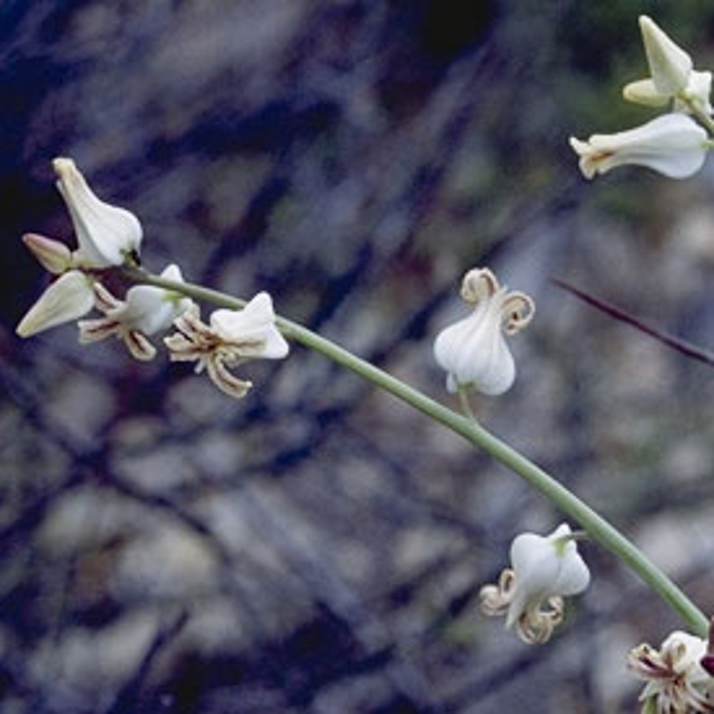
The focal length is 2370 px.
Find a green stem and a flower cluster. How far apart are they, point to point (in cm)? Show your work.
Green stem: pixel (476, 440), depth ≈ 23.9 cm
Flower cluster: pixel (138, 302), depth ≈ 23.9 cm
Difference across the image ≈ 3.7 cm
Depth difference = 23.9 - 23.9 = 0.0 cm
Straight-line distance = √(difference across the image² + depth difference²) = √(3.7² + 0.0²) = 3.7 cm
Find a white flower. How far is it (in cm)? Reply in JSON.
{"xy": [647, 149], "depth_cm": 25.2}
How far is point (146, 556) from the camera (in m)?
0.75
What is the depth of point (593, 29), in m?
0.92
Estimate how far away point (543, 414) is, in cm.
82.3
